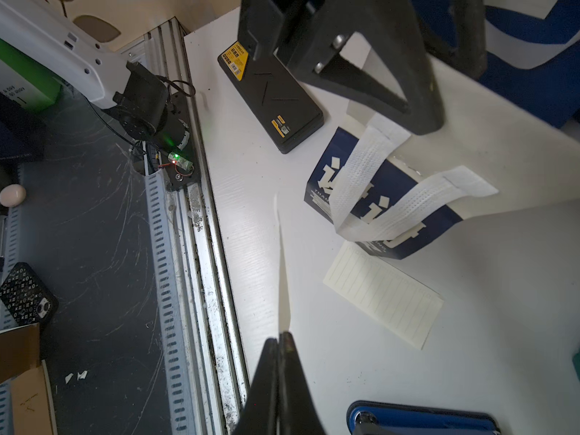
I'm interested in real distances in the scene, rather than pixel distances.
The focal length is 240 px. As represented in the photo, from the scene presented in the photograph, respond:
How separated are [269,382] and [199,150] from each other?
459mm

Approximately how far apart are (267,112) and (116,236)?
0.366 metres

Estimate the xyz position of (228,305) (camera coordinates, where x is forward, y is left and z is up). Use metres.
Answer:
(0.379, 0.096, -0.128)

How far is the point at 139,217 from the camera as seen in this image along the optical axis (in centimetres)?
45.3

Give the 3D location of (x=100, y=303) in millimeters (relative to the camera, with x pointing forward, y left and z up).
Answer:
(427, 349, -147)

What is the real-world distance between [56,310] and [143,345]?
0.722ft

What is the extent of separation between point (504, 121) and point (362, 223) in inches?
5.33

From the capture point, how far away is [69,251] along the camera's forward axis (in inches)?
18.49

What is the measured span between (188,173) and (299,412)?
0.444 metres

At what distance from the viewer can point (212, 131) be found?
18.36 inches

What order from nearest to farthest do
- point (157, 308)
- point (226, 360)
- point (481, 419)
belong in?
point (481, 419) → point (226, 360) → point (157, 308)

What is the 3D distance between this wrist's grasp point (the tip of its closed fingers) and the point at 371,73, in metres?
0.143

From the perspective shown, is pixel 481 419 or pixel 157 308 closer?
pixel 481 419

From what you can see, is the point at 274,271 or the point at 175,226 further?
the point at 175,226

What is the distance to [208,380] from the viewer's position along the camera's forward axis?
1.174 ft

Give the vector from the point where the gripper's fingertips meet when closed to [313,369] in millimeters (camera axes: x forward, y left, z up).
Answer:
(240, -37, -143)

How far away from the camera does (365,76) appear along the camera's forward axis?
142mm

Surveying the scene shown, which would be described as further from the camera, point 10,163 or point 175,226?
point 10,163

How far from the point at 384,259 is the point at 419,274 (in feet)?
0.150

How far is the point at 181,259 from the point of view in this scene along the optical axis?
413 millimetres

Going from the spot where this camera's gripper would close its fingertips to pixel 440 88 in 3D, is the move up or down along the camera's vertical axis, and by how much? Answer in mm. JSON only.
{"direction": "up", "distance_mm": 111}

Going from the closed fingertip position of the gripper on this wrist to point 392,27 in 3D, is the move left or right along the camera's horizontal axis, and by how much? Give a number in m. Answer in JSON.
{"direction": "right", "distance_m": 0.051}

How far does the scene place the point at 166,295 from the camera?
402mm

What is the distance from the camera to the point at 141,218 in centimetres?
45.0

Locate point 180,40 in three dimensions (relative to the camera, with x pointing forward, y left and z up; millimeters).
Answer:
(551, 260, 390)

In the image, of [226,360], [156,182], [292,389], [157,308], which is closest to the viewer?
[292,389]

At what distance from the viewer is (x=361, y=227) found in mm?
250
